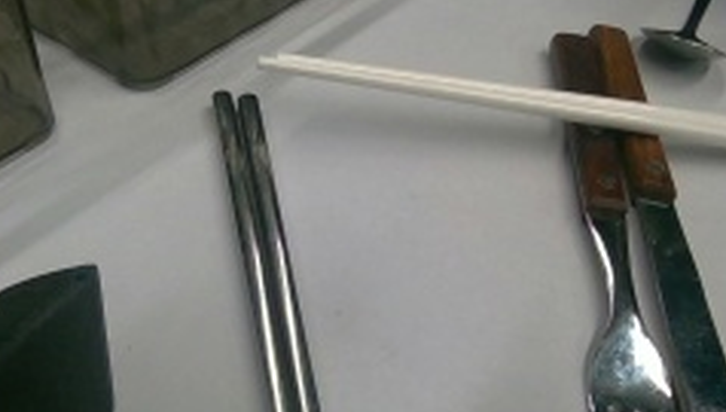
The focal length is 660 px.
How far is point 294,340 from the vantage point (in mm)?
168

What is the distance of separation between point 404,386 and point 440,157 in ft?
0.288

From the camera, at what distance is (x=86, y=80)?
22.9 cm

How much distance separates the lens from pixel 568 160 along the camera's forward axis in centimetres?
23.2

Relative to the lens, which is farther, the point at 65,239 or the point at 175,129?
the point at 175,129

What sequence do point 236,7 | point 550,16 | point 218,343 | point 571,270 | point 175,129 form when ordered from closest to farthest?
point 218,343 → point 571,270 → point 175,129 → point 236,7 → point 550,16

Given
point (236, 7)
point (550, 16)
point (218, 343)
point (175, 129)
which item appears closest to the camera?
point (218, 343)

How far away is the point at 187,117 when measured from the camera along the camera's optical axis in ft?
0.731

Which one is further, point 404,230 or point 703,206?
point 703,206

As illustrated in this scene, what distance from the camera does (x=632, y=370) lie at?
16.9 centimetres

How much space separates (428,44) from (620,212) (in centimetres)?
10.9

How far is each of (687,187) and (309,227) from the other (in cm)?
13.3

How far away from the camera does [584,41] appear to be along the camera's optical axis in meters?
0.267

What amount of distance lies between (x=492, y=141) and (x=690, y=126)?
68 millimetres

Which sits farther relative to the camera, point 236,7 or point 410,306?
point 236,7

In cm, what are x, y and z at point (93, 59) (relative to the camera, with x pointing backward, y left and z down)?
(-23.2, 9.3, -5.0)

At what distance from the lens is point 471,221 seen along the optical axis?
205mm

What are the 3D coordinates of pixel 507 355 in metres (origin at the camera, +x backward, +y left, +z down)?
(-0.173, -0.038, 0.040)

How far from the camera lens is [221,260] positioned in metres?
0.183

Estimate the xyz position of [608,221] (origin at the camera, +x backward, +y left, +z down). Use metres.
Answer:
(-0.203, -0.075, 0.005)

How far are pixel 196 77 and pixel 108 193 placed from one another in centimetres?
6.1

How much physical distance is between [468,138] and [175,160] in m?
0.099

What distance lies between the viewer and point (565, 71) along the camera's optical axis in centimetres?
25.2
